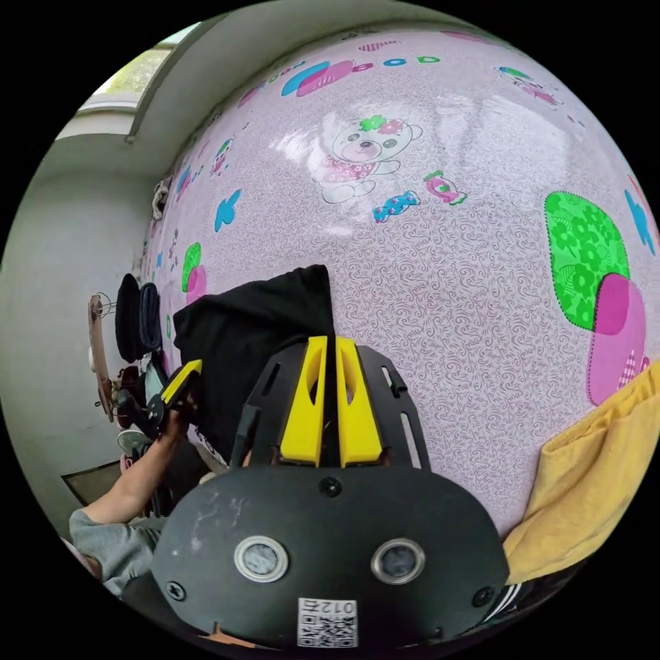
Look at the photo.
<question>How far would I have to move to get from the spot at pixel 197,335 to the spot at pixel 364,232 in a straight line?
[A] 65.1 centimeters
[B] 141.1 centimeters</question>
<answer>[A] 65.1 centimeters</answer>
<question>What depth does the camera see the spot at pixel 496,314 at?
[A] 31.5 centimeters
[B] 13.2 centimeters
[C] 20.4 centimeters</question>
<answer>[C] 20.4 centimeters</answer>
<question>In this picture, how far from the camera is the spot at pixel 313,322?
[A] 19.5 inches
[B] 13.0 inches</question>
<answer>[B] 13.0 inches</answer>
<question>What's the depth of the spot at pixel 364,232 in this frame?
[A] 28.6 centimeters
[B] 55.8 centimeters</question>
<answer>[A] 28.6 centimeters</answer>
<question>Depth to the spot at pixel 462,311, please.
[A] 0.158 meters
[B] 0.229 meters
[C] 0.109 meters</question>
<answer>[B] 0.229 meters</answer>
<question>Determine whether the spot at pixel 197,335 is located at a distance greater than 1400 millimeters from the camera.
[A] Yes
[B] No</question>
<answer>[B] No</answer>
